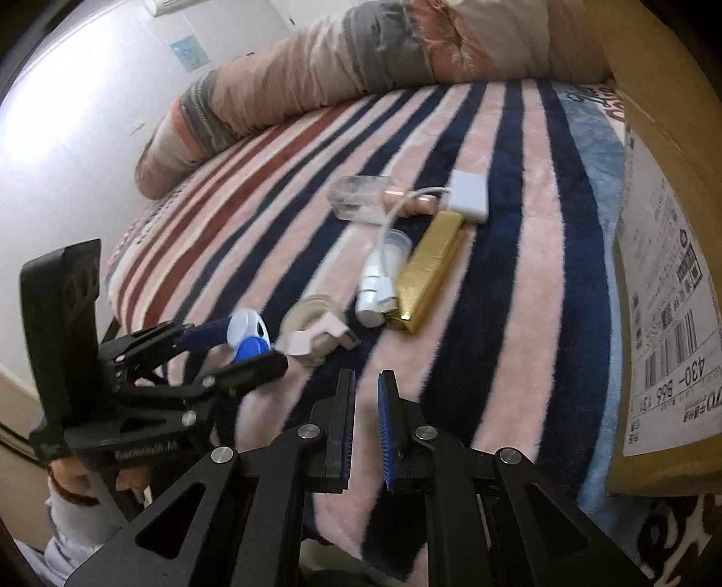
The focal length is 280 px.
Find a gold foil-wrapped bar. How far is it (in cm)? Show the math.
Position in the image: (419, 280)
Edge pixels: (407, 262), (443, 279)
Span in the image = √((443 - 407)² + (279 - 262)²) = 40 px
Actual span ≈ 2.4 cm
Depth = focal length × actual span / span in the image = 280 × 2.4 / 40 = 16.8 cm
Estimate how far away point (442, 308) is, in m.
0.156
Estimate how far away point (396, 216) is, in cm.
19.8
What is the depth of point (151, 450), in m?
0.085
